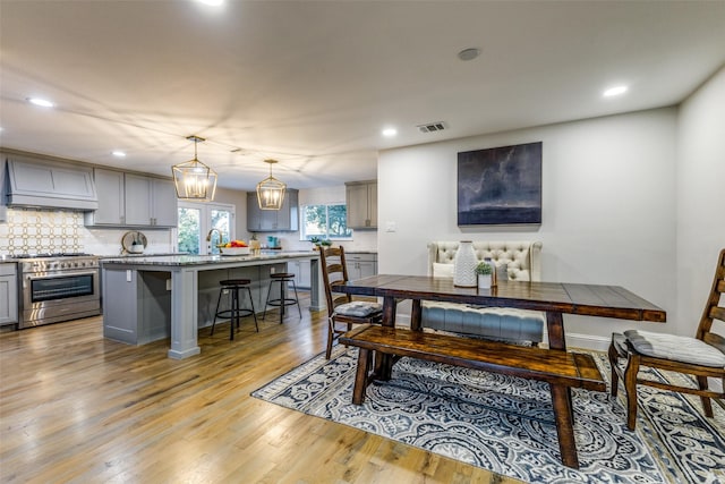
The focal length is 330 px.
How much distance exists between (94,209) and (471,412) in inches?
233

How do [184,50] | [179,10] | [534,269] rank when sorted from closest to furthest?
1. [179,10]
2. [184,50]
3. [534,269]

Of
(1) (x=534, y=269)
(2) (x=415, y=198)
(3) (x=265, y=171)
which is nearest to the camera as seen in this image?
(1) (x=534, y=269)

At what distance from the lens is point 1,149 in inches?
167

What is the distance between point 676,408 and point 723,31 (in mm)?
2332

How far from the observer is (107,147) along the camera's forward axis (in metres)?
4.29

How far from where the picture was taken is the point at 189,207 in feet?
22.6

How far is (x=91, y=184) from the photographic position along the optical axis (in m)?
5.11

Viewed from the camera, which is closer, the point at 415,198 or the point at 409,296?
the point at 409,296

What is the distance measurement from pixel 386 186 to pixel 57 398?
12.4ft

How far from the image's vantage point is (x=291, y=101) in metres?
2.91

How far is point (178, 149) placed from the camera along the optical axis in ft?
14.4

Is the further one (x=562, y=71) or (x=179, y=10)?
(x=562, y=71)

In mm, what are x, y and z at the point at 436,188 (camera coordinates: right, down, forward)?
(935, -671, 4199)

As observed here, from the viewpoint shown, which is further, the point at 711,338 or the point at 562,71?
the point at 562,71

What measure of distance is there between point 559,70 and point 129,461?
3.56 m

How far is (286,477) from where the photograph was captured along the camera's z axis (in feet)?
5.12

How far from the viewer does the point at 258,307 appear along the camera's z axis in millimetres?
4887

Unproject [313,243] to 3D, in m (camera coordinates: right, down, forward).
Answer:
(-1.04, 0.02, 7.03)

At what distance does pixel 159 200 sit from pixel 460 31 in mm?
5951

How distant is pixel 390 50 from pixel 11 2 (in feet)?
6.50

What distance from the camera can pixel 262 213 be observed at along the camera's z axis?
311 inches

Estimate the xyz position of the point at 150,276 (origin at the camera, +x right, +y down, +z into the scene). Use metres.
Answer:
(-2.29, 0.37, 3.59)
